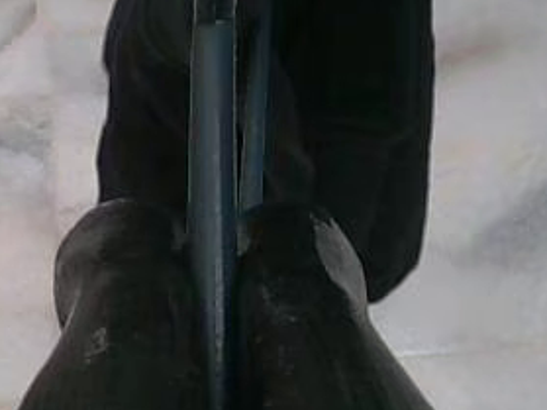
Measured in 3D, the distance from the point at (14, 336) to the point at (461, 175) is 51 cm.
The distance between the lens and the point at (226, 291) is 8 cm.
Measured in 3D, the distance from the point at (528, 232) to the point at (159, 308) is 84 cm.
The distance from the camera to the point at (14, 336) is 83 cm.
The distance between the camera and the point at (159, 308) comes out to 7 cm.
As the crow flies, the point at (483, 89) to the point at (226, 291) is 89 cm.
